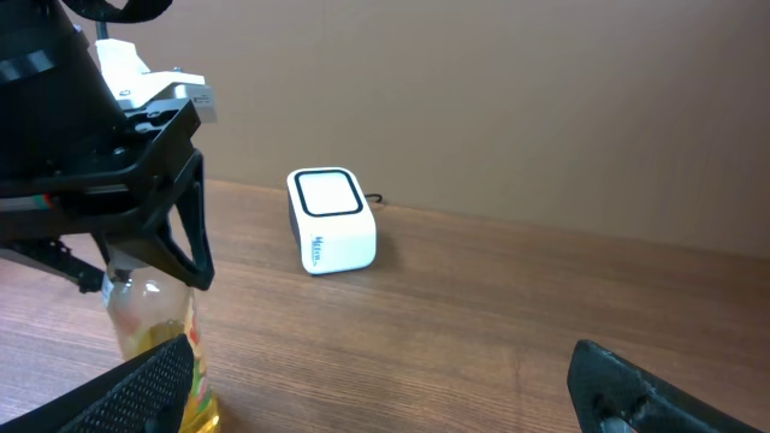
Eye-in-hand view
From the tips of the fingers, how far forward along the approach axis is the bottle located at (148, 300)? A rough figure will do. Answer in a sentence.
Projected onto the approach axis, the distance from the fingertips to the bottle located at (148, 300) comes to 0.08 m.
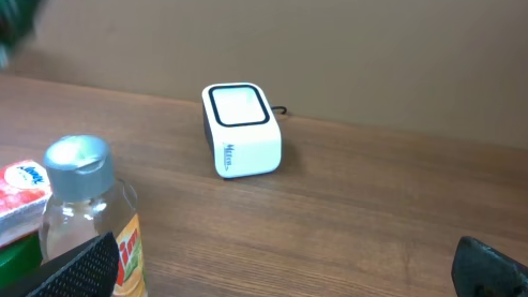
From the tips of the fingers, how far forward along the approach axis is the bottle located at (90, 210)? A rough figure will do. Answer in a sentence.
Projected onto the approach axis, the distance from the fingertips to the bottle located at (90, 210) comes to 0.08 m.
